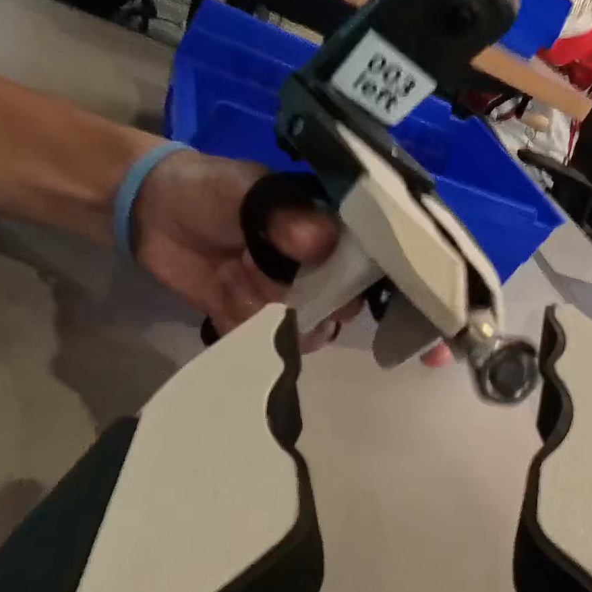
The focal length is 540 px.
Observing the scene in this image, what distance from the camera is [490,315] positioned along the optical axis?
0.152m

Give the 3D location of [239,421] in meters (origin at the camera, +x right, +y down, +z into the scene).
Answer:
(-0.008, 0.021, 0.092)

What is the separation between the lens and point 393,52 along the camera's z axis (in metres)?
0.241

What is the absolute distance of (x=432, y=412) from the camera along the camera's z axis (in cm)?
33.9

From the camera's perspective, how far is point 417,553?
0.252 meters

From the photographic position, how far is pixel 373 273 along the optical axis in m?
0.167

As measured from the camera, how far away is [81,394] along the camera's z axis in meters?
0.276

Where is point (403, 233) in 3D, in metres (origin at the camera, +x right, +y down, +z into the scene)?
(0.033, -0.018, 0.157)

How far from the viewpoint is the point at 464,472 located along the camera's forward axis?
305 mm

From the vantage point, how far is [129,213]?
28.3 centimetres

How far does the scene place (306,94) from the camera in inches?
7.96
